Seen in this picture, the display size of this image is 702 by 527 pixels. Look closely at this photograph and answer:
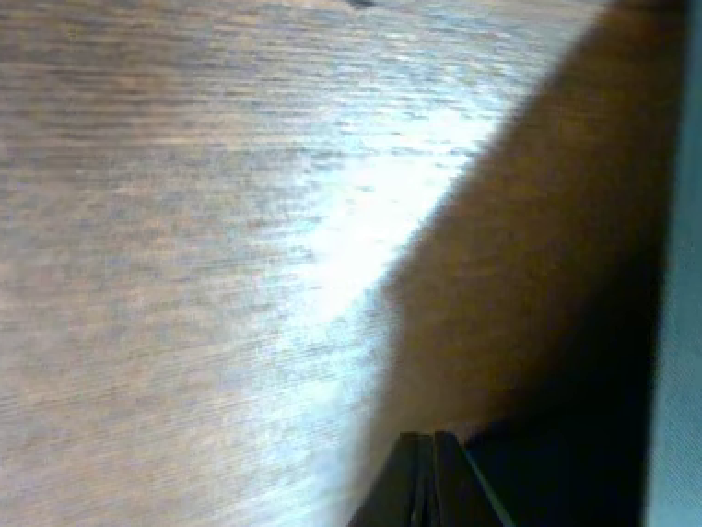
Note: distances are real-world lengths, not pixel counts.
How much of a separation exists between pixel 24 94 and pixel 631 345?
0.645ft

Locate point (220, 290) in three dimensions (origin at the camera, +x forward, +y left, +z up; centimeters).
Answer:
(12.0, 2.5, -0.5)

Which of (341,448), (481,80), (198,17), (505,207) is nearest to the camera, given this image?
(198,17)

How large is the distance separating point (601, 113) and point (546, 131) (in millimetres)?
15

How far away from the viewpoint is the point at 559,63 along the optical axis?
114 mm

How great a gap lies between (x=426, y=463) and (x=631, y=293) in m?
0.13

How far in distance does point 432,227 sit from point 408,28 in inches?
1.79

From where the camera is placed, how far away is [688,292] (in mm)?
120

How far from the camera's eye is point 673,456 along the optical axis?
5.09 inches

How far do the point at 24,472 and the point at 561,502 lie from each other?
14.6 centimetres

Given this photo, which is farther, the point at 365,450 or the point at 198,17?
the point at 365,450

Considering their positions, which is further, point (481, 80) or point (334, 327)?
point (334, 327)

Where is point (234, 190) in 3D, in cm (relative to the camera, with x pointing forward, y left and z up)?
(10.7, 2.0, 1.3)

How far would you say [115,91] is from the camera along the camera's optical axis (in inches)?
3.55

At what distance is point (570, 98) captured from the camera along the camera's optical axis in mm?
122

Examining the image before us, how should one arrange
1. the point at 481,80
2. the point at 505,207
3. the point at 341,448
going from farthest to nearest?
the point at 341,448, the point at 505,207, the point at 481,80

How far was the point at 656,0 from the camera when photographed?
0.11 m

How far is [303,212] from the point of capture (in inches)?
4.54

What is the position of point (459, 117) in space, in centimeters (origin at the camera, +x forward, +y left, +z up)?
(11.4, -2.1, 2.9)

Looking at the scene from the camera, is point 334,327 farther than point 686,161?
Yes

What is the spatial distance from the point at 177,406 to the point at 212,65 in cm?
7.8

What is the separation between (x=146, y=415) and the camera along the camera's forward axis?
136 mm

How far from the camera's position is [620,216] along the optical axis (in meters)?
0.15
